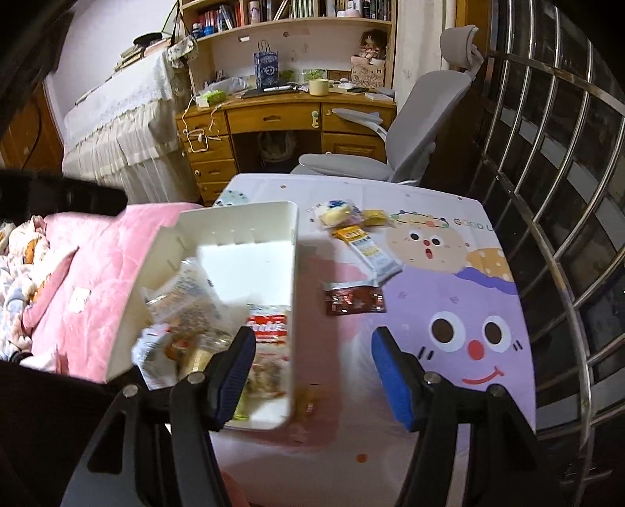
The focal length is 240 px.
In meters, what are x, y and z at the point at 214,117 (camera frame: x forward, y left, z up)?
(0.997, 0.525, 0.795)

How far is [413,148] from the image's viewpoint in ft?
1.802

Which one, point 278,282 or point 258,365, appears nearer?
point 258,365

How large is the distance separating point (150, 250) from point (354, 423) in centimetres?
39.1

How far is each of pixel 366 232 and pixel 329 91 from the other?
1.007 meters

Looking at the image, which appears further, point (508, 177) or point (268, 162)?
point (268, 162)

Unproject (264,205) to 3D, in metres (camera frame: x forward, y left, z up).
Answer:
(0.367, 0.079, 0.101)

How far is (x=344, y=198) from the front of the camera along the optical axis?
0.505 metres

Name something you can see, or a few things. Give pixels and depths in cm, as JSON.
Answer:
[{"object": "cartoon tablecloth", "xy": [449, 273], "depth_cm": 37.6}]

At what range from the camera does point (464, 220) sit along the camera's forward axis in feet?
1.510

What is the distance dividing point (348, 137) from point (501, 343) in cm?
108.8

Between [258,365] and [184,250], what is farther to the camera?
[184,250]

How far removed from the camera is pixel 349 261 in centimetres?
39.7

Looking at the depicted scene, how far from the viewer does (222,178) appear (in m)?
1.327

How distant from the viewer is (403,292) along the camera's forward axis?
357 mm

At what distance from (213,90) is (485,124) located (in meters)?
1.361

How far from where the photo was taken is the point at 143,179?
1.217 meters

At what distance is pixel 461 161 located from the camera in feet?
2.418
